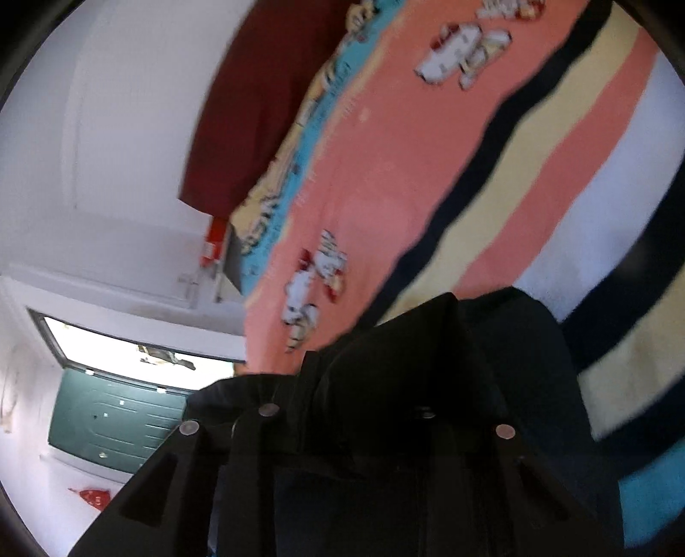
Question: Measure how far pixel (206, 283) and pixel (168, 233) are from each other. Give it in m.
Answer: 0.52

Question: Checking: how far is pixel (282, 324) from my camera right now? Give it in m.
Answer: 0.58

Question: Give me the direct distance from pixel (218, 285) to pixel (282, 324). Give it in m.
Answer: 0.95

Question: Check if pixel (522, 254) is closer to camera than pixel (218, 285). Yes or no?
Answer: yes

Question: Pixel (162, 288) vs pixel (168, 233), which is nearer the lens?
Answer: pixel (162, 288)

